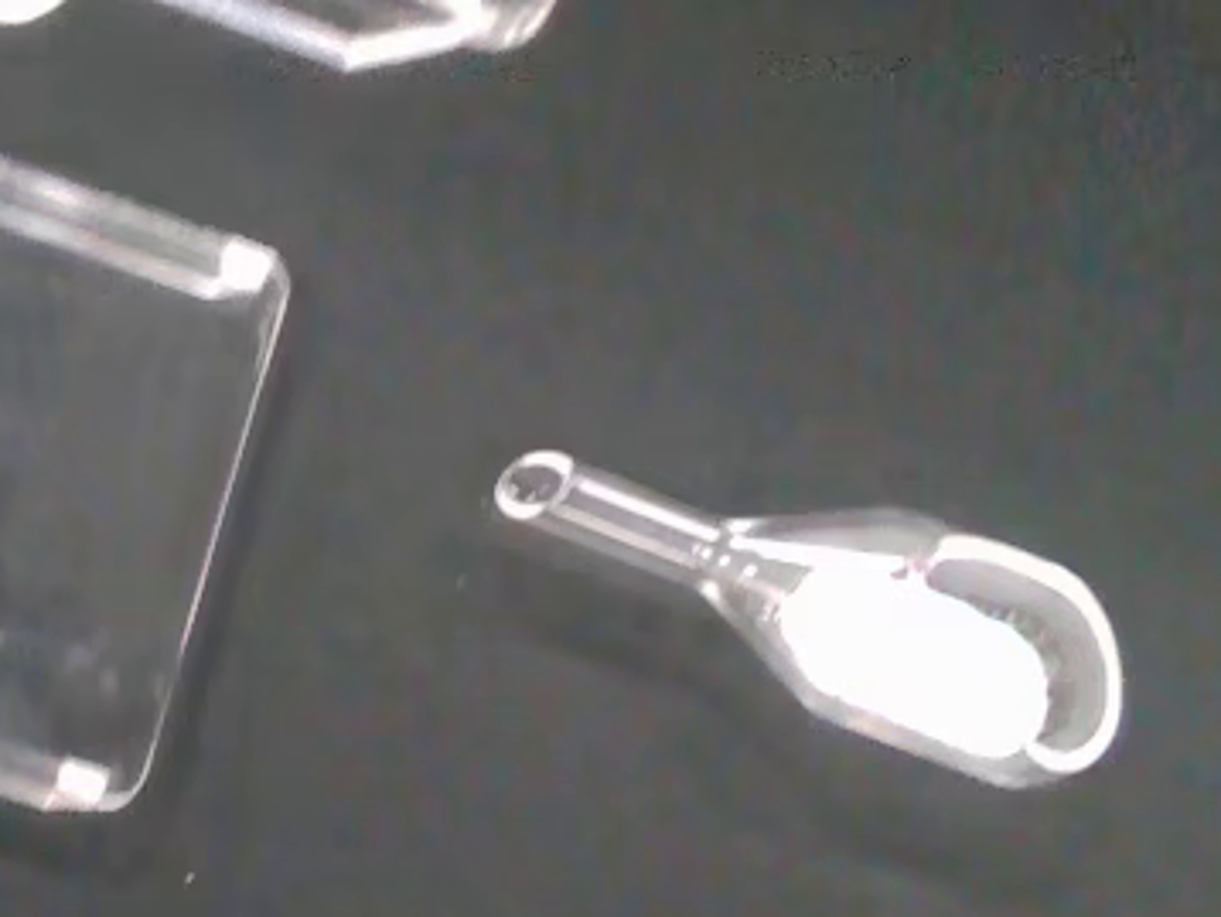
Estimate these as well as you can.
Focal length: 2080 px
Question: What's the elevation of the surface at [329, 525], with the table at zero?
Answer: 0 mm

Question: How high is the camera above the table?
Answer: 300 mm

